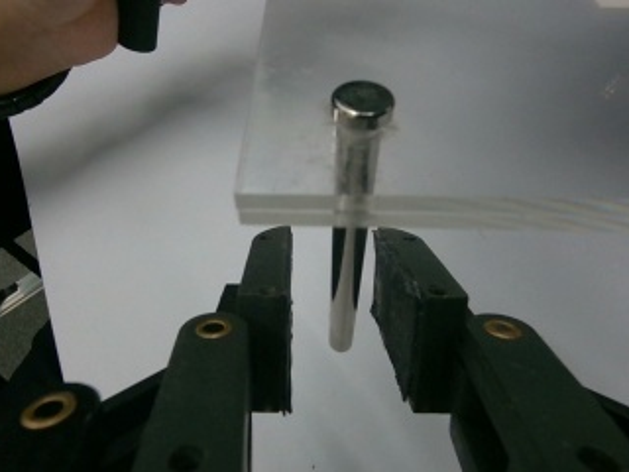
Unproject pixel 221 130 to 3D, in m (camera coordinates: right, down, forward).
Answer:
(-0.058, -0.065, 0.263)

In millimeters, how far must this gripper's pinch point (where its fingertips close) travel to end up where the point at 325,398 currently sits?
53

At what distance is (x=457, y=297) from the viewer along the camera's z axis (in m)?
0.071

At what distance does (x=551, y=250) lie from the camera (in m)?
0.146

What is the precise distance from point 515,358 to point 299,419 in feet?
0.298

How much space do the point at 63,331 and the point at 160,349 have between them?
0.058 m

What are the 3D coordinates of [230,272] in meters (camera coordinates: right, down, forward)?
(-0.036, 0.016, 0.185)

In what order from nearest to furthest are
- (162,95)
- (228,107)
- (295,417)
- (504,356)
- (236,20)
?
(504,356) < (295,417) < (228,107) < (162,95) < (236,20)

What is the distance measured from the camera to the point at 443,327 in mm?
72

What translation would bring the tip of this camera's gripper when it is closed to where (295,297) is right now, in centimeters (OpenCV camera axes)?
(-1.2, 1.8, 5.4)

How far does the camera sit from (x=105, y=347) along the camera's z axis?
0.179 meters

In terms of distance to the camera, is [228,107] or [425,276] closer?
[425,276]

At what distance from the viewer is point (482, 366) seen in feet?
0.205

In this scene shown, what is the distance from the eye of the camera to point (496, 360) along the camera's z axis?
6.1 cm

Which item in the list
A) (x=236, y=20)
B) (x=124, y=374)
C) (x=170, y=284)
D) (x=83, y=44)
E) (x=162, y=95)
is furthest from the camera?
(x=236, y=20)

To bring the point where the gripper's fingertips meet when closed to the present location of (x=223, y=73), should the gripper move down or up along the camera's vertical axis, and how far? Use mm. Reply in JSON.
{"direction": "up", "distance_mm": 126}

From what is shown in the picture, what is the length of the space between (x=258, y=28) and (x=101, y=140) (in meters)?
0.153

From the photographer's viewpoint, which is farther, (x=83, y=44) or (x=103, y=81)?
(x=103, y=81)

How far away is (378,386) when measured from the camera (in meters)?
0.136

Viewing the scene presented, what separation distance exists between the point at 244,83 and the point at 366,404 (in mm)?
232

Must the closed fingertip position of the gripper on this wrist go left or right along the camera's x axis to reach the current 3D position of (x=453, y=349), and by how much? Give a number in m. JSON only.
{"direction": "right", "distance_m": 0.019}

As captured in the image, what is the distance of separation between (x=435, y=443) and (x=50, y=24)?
0.857 feet

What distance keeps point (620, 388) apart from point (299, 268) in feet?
0.359

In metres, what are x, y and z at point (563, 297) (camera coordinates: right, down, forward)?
(0.079, 0.020, 0.138)

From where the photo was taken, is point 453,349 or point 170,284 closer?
point 453,349

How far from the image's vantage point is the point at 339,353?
0.481 feet

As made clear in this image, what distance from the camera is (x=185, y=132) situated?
0.274m
